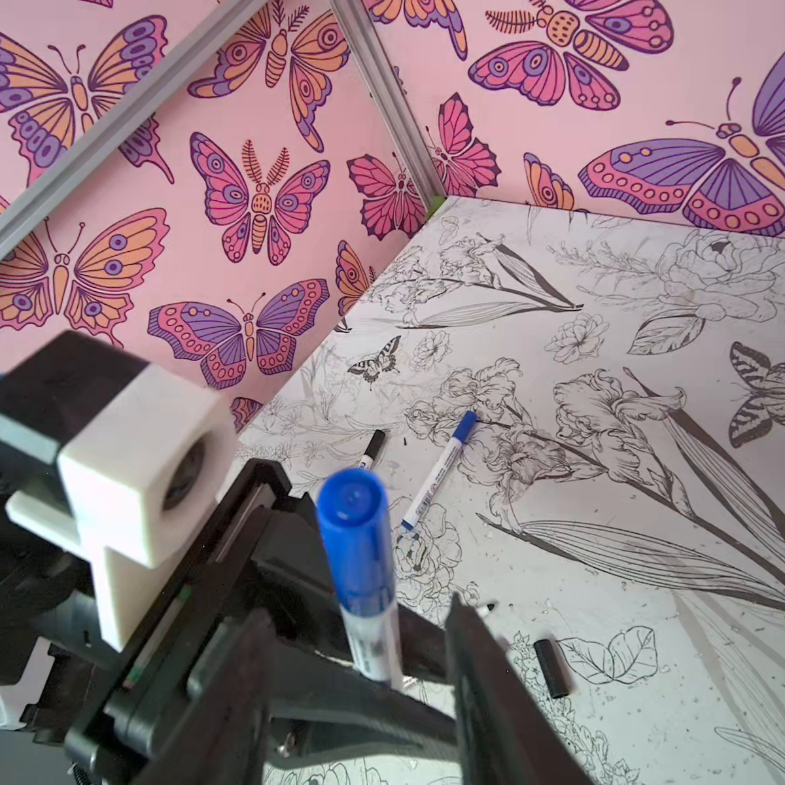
- From the blue-capped pen at (442, 468), is the loose black cap at (551, 668) down or up in the frame?
- down
- What horizontal direction in the frame should the black-capped pen at (370, 452) be shifted so that it lines up with the gripper?
- left
- To place the loose black cap at (551, 668) at the black-capped pen at (370, 452), which direction across the image would it travel, left or right?
- left
- Does steering the gripper right carry it away from the blue-capped pen at (442, 468)?
- nope
- Which way, left or right, should the loose black cap at (551, 668) be dragged across the image to reach the barrel?
- left
- Depth relative to the camera, the black-capped pen at (370, 452) vs the barrel: closer or farther?
- farther
- Relative to the black-capped pen at (370, 452), is the loose black cap at (551, 668) up or down in the image?
- down
